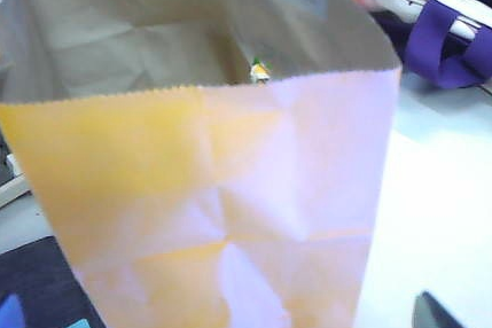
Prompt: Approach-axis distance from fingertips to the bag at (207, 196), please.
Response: 48 millimetres

